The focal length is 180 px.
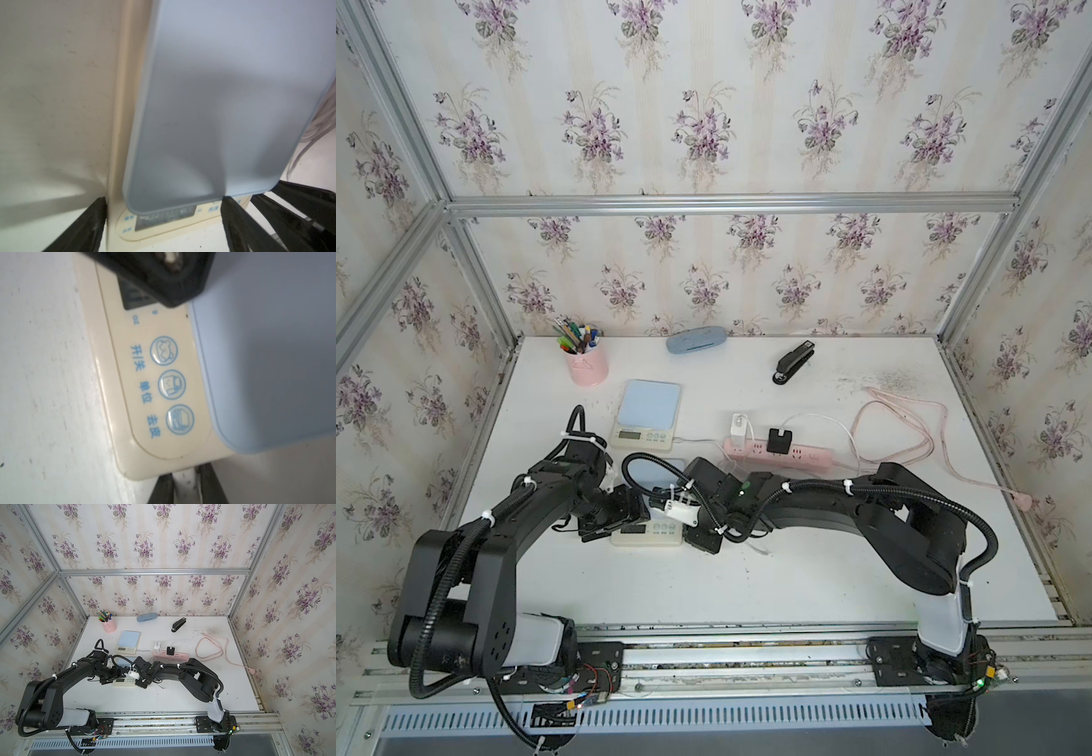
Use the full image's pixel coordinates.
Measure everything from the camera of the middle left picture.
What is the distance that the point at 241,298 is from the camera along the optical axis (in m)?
0.07

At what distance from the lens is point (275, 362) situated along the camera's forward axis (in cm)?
6.5

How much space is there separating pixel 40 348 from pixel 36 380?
0.02 metres

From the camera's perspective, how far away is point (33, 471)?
0.357ft

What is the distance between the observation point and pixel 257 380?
66 mm

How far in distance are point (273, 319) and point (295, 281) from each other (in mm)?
18

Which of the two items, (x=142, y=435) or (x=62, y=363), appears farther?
(x=62, y=363)

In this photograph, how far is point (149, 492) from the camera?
0.10 metres

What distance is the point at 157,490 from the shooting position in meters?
0.08

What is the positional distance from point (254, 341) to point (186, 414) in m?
0.04

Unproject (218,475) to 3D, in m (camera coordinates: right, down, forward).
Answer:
(0.028, 0.049, 0.099)

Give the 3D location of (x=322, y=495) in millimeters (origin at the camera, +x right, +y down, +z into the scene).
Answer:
(84, 59, 93)

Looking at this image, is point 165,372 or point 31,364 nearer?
point 165,372

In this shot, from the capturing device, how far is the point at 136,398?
0.254ft

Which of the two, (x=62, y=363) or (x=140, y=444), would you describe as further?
(x=62, y=363)

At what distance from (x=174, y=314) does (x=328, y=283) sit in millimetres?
63

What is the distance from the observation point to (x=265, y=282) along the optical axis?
6.7 centimetres
